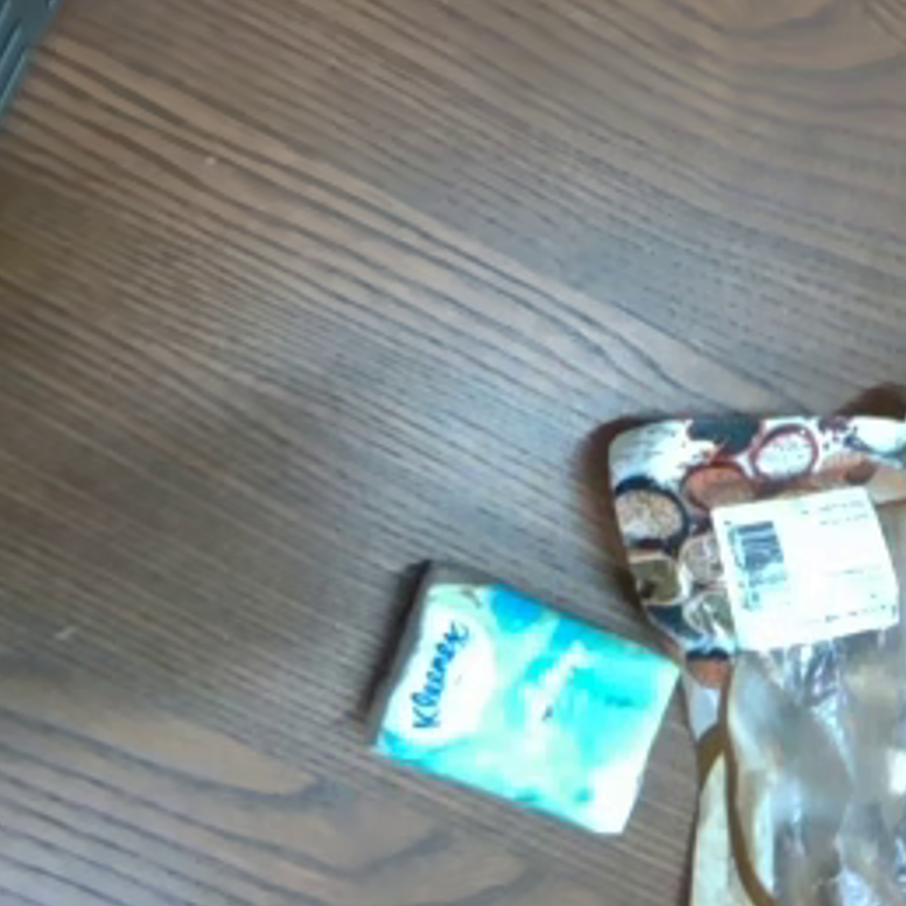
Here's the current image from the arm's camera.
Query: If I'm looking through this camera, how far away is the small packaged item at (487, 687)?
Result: The distance from the camera to the small packaged item at (487, 687) is 30.8 cm.
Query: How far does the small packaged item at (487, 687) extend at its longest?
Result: End to end, the small packaged item at (487, 687) spans about 7.5 cm.
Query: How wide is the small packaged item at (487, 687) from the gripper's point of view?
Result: To grasp the small packaged item at (487, 687), the gripper must open about 5.0 cm.
